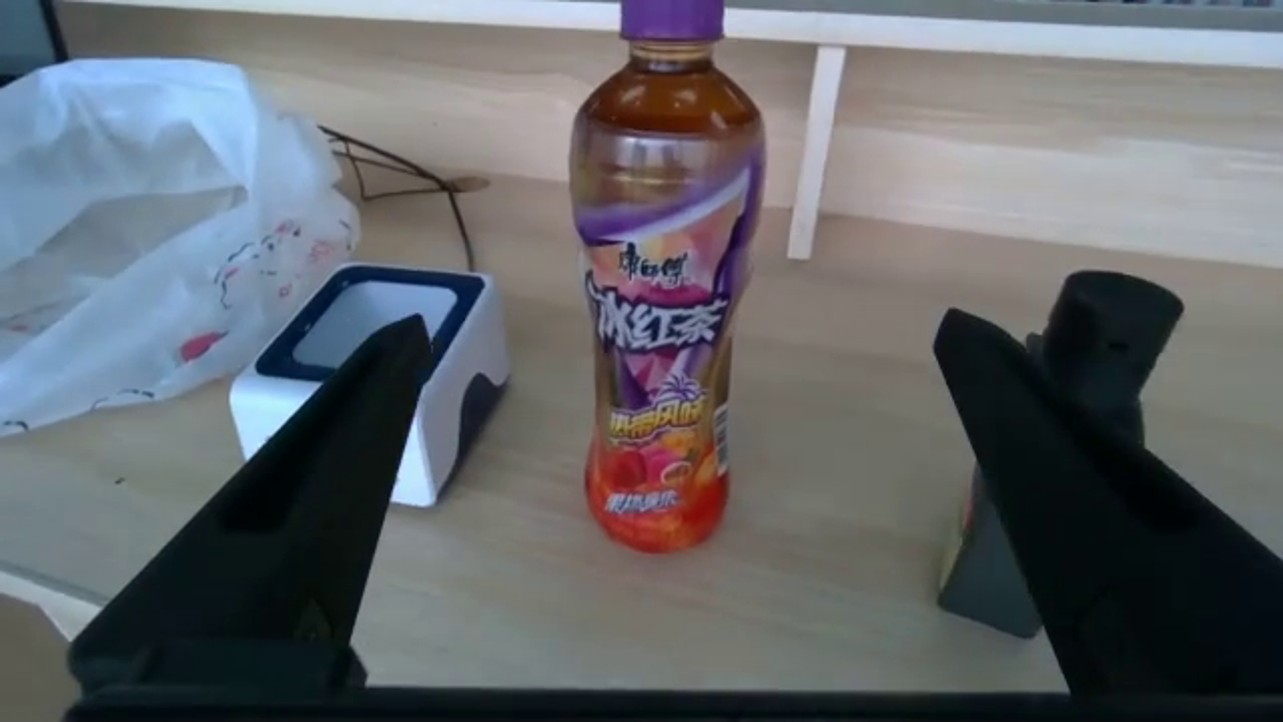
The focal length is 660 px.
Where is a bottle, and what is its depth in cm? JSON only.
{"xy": [670, 141], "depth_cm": 18.0}
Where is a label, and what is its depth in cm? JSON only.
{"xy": [666, 259], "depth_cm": 19.6}
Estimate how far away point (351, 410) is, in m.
0.093
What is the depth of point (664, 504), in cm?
26.0
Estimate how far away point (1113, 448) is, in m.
0.086
